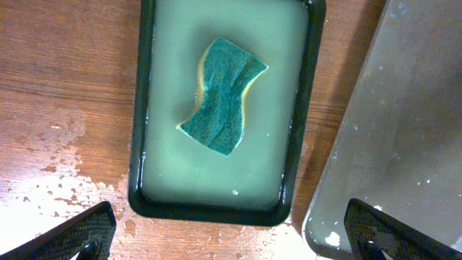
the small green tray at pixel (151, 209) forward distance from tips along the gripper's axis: 6 in
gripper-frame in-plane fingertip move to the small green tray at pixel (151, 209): left by 4 in, then down by 6 in
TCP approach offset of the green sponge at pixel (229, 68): 7 in
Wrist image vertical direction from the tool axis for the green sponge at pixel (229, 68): up
